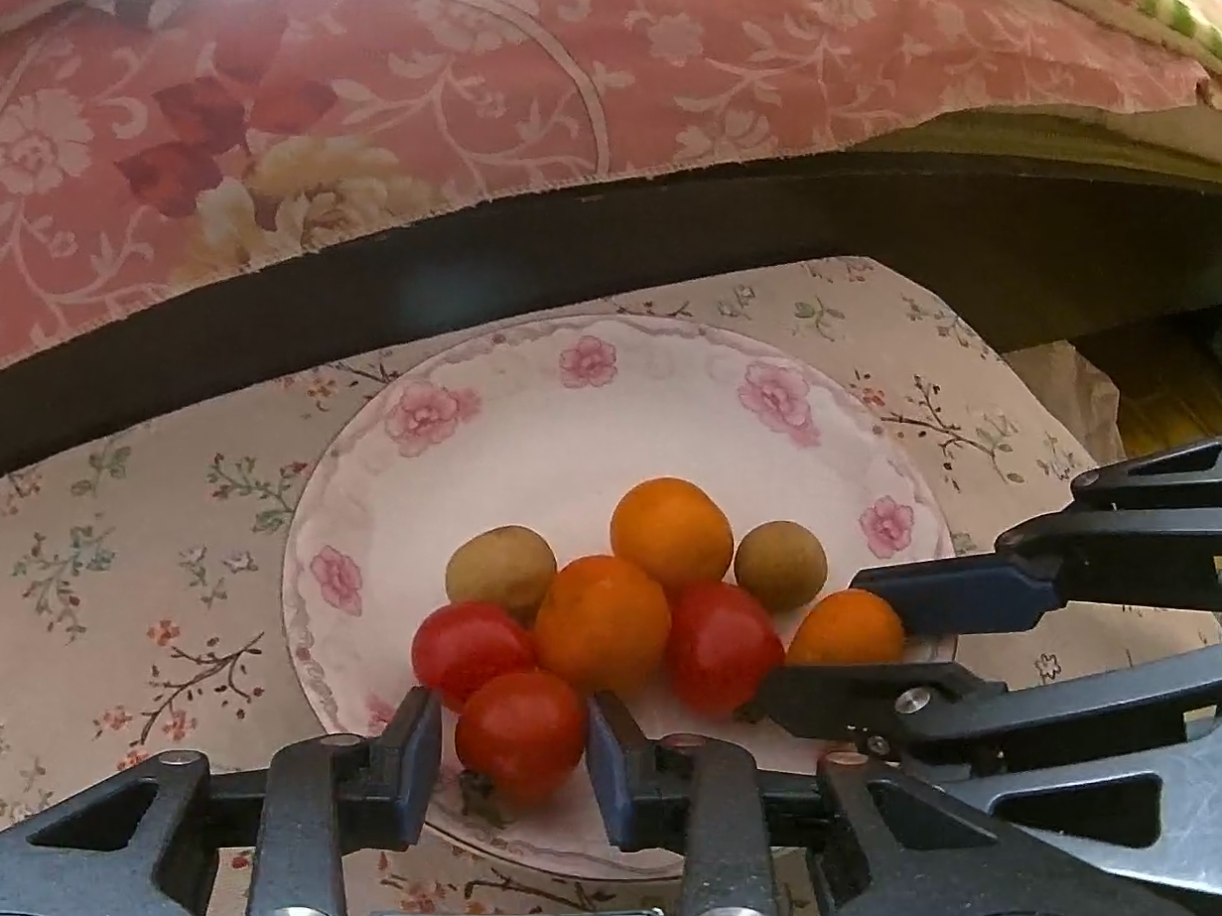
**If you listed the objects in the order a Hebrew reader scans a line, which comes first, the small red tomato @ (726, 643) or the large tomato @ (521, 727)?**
the small red tomato

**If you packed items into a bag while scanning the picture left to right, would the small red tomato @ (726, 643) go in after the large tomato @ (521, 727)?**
yes

